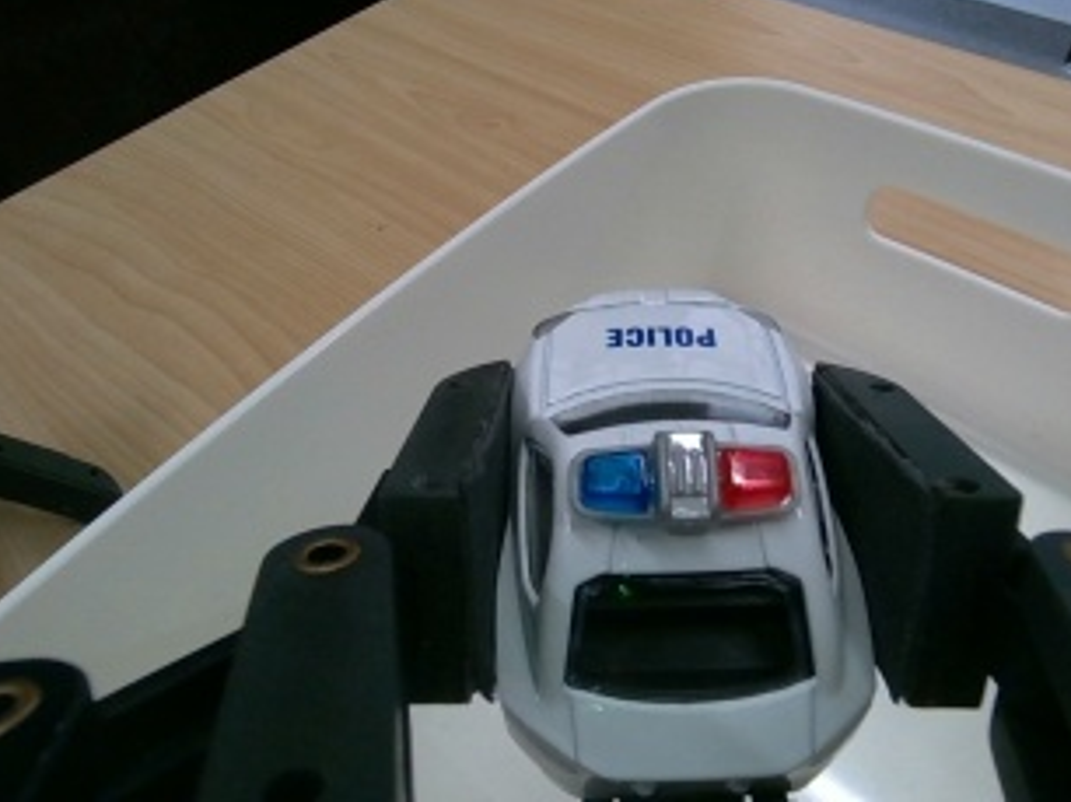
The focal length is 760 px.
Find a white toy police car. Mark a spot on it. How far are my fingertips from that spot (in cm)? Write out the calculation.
Where the fingertips would meet: pixel (656, 439), depth: about 11.2 cm
White toy police car: pixel (687, 677), depth: about 7.7 cm
Forward = object depth - fingertip depth = 7.7 - 11.2 = -3.5 cm
Right of the fingertips: about 0.0 cm
Down from the fingertips: about 2.2 cm
Distance = sqrt(forward^2 + right^2 + down^2) = sqrt((-3.5)^2 + 0.0^2 + 2.2^2) = 4.1 cm
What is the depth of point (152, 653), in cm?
16.7
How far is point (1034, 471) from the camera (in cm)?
24.7
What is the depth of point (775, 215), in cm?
26.1
